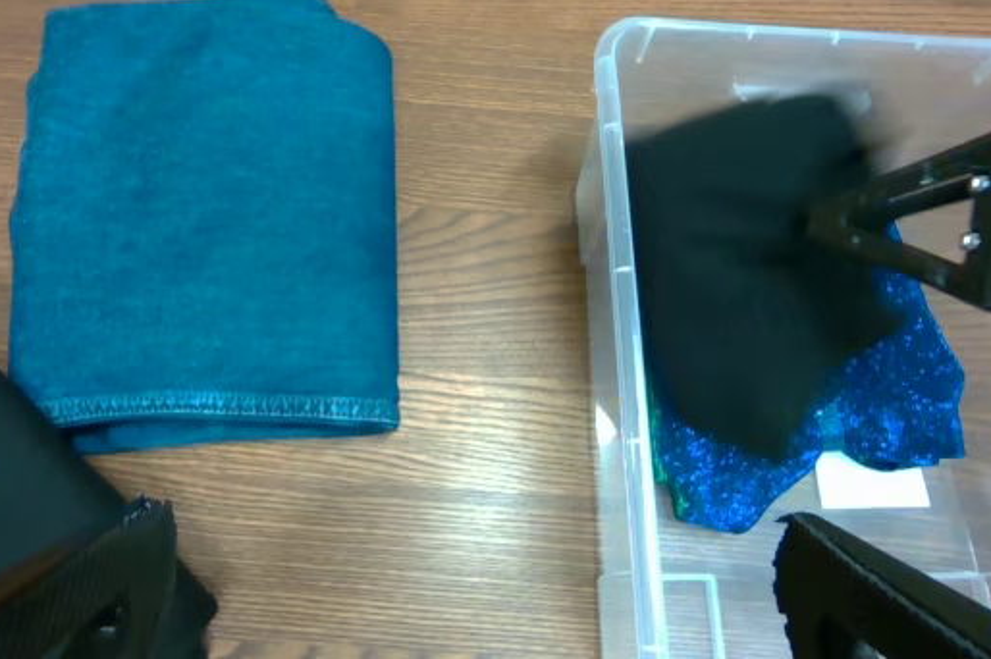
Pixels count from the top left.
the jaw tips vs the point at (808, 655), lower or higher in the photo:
Higher.
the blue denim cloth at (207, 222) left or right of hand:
Left.
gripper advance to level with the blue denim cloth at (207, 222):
28 centimeters.
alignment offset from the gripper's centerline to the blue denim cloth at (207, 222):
Left: 16 centimeters, down: 4 centimeters.
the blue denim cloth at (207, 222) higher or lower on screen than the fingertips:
Higher.
